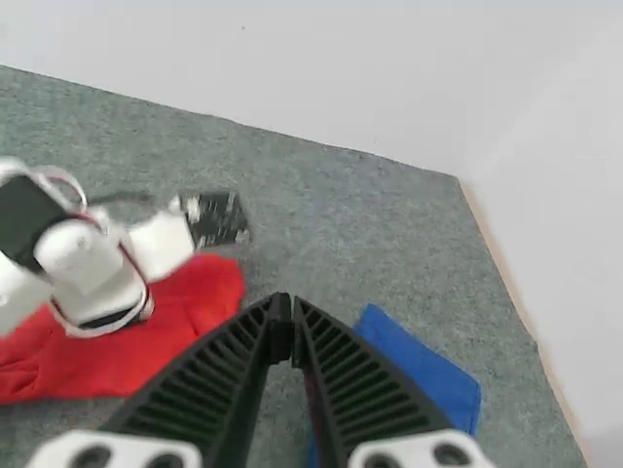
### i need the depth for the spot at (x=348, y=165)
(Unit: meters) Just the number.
0.624

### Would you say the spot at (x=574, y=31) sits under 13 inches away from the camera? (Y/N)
N

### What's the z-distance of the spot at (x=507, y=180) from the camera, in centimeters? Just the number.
65.4

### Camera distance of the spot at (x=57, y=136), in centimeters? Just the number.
47.8

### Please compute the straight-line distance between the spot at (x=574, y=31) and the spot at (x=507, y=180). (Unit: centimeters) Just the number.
20.7

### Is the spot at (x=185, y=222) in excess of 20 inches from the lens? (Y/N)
N

